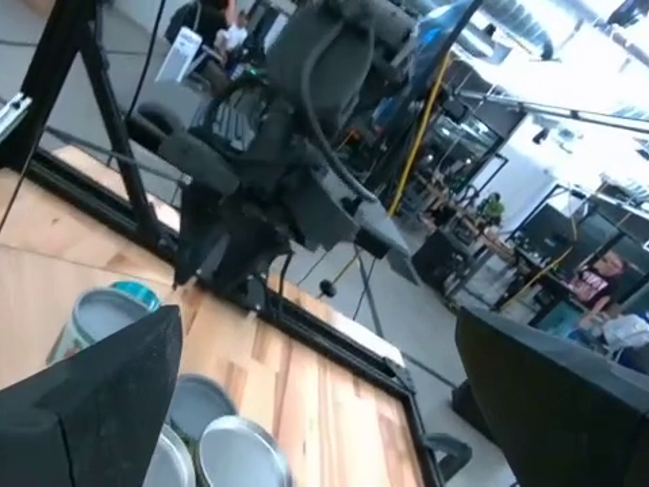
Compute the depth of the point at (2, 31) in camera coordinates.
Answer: 283.0 centimeters
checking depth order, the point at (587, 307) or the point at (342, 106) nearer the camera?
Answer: the point at (342, 106)
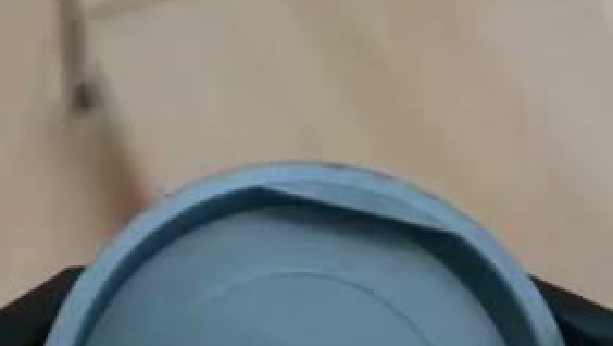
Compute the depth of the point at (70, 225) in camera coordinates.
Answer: 24.1 centimeters
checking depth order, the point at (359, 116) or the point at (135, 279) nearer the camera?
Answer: the point at (135, 279)
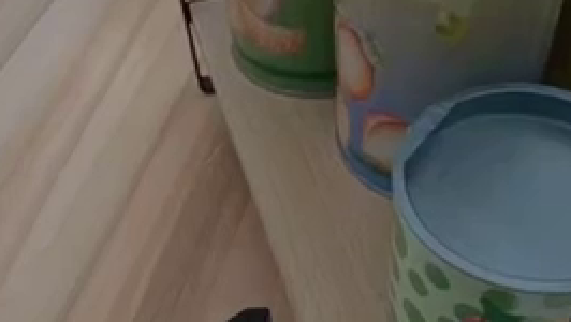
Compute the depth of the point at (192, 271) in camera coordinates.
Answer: 27.2 centimeters
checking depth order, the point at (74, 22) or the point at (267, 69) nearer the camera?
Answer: the point at (267, 69)
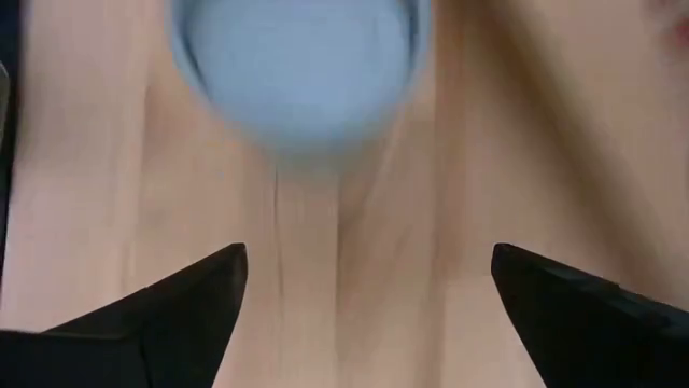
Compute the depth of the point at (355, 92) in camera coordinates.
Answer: 16.0 centimeters
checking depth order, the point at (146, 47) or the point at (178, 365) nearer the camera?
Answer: the point at (178, 365)
